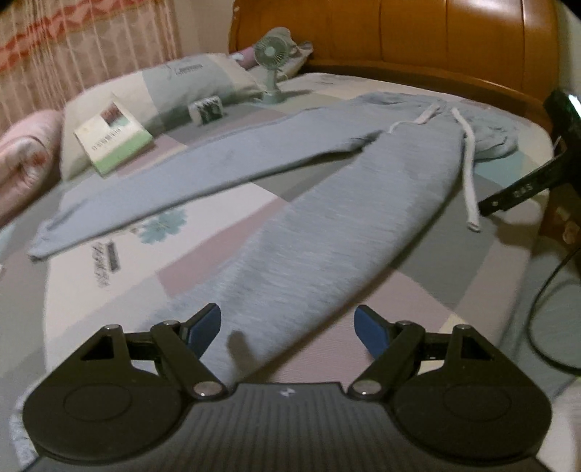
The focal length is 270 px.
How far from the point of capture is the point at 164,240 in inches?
12.03

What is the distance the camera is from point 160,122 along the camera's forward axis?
642mm

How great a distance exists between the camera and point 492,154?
332mm

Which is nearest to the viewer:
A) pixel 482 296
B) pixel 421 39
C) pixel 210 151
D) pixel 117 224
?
pixel 482 296

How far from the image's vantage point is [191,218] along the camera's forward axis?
329 mm

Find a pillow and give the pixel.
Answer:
(189, 80)

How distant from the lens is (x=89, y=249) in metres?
0.319

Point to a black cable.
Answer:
(530, 320)

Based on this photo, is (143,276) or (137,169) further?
(137,169)

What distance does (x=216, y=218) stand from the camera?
1.051ft

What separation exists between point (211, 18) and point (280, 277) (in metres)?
2.436

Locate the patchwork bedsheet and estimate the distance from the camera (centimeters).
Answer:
(417, 297), 19.9 centimeters

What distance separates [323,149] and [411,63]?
0.661 metres

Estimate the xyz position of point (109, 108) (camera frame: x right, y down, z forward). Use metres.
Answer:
(-0.498, -0.383, 0.568)

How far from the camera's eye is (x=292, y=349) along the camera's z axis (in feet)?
0.598

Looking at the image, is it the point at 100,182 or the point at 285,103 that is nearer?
the point at 100,182

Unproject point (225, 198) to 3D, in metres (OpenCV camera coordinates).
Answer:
(-0.082, -0.061, 0.348)

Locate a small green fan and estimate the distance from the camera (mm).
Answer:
(270,61), 615 mm

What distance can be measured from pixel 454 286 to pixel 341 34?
106.2 cm

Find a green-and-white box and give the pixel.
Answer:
[112,138]

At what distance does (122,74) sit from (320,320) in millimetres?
2437

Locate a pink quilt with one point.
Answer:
(25,145)

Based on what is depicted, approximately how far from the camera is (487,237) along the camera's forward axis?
0.229 m
